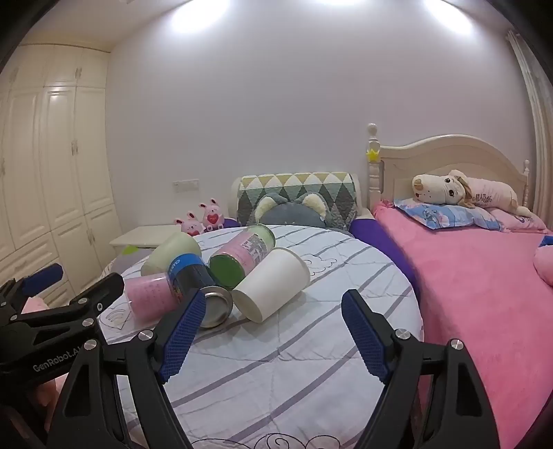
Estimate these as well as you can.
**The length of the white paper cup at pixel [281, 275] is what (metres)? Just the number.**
0.101

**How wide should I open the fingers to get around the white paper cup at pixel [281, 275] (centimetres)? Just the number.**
5.9

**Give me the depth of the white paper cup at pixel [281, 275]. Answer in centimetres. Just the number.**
25.6

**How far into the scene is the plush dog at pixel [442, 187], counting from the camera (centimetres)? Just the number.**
87.8

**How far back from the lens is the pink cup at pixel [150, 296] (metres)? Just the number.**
0.240

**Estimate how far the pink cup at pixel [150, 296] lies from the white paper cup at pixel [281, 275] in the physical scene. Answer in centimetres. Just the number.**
17.4

